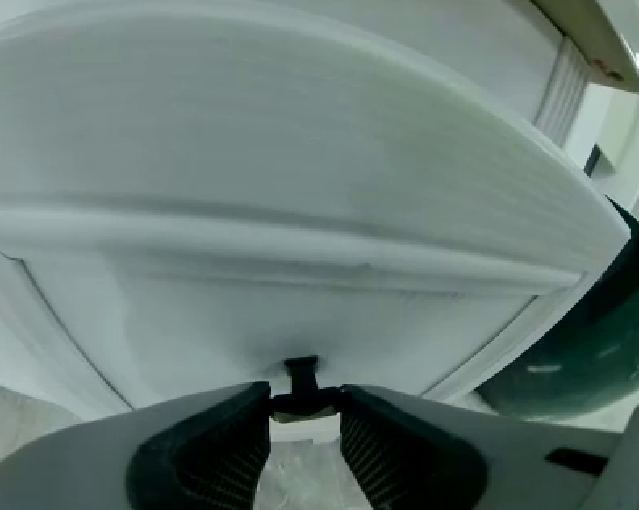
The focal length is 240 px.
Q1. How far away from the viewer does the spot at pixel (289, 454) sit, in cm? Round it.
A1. 43cm

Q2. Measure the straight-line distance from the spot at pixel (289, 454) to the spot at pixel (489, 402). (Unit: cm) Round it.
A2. 68cm

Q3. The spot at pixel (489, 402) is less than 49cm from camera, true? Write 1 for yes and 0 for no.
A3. 0

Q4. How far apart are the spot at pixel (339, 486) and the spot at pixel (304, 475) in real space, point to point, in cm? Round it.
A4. 8cm

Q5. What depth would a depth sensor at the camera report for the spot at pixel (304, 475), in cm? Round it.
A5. 40cm

